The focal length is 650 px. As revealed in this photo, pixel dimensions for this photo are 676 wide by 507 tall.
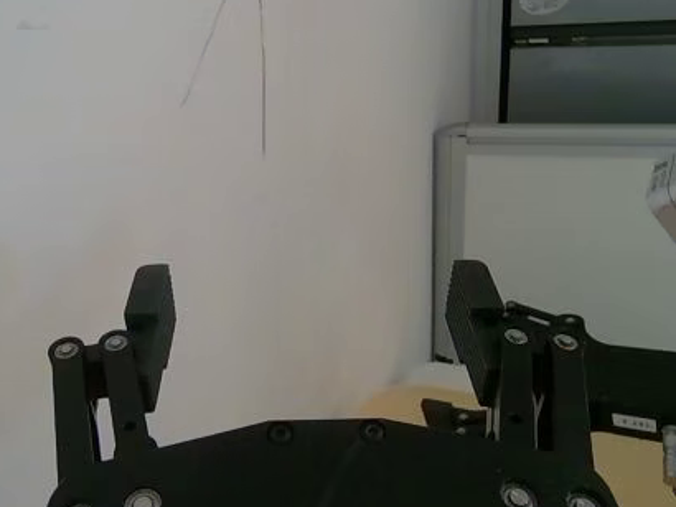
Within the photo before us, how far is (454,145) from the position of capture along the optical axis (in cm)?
73.2

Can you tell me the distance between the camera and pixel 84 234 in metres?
0.23

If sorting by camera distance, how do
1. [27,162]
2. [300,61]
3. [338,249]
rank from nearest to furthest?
[27,162] → [300,61] → [338,249]

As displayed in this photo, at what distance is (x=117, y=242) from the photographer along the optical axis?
0.25 m

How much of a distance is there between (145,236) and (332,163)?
0.690ft

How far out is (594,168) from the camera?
2.288 feet

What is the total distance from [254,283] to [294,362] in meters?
0.10

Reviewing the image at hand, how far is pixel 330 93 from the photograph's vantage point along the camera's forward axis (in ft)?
1.42

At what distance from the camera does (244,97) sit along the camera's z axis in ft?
1.05

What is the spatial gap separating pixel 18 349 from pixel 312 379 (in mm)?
293

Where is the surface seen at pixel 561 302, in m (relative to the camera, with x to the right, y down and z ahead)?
(0.251, 0.054, 0.753)

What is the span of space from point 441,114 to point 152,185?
22.81 inches

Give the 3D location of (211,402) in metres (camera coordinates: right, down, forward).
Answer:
(-0.067, 0.079, 0.344)

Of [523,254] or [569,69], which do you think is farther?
[569,69]

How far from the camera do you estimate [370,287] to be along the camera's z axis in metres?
0.57

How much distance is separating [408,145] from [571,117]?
0.51 meters

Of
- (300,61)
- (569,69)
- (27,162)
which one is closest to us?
(27,162)

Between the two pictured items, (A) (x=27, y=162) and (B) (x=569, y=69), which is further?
(B) (x=569, y=69)

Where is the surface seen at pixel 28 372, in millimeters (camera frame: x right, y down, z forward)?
(-105, 41, 215)

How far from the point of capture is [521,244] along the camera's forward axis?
0.74 m

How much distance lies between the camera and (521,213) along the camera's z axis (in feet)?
2.41

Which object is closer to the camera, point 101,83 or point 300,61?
point 101,83

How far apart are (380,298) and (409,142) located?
166mm
